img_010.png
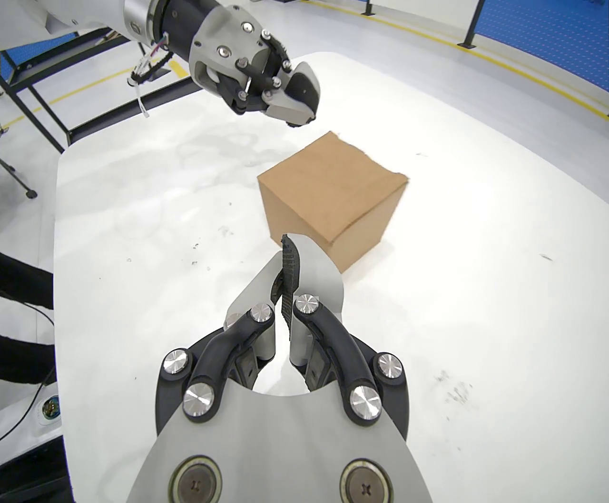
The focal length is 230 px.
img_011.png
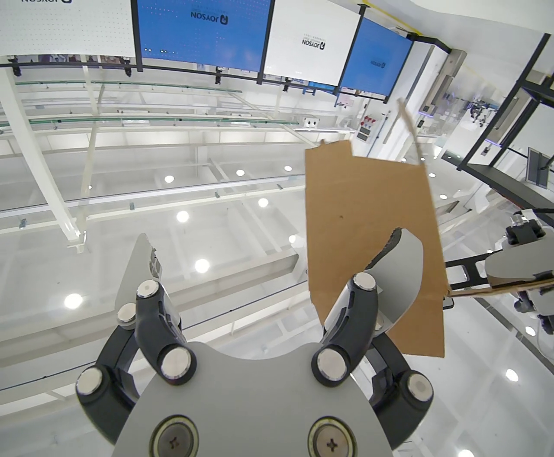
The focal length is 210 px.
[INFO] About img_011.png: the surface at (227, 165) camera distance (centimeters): 489
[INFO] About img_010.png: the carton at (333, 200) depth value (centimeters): 16
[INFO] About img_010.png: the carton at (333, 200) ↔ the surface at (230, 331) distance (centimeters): 11
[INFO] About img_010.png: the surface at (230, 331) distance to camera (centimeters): 8
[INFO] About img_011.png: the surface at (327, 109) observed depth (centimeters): 471
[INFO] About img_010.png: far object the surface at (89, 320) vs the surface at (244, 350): surface at (89, 320)
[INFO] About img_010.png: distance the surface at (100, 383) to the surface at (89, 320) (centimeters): 6
